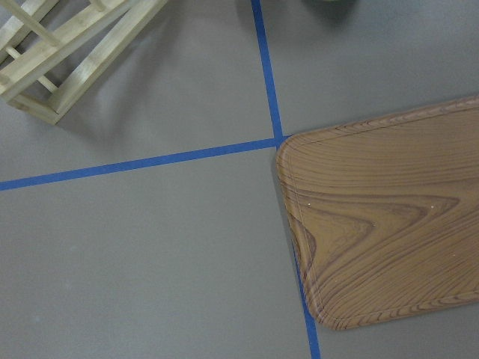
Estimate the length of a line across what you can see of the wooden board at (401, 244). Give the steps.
Physical size ≈ 21.0 cm
Endpoints: (375, 119), (416, 314)
Size in the image = √((416 − 375)² + (314 − 119)²) = 199 px
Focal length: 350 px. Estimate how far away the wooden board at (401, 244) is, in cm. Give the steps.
Depth = focal length × physical size ÷ size in the image = 350 × 21.0 ÷ 199 = 36.9 cm
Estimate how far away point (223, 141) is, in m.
0.395
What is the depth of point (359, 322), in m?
0.365
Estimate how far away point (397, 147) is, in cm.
37.5
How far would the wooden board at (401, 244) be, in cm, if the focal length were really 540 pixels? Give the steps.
Depth = focal length × physical size ÷ size in the image = 540 × 21.0 ÷ 199 = 57.0 cm
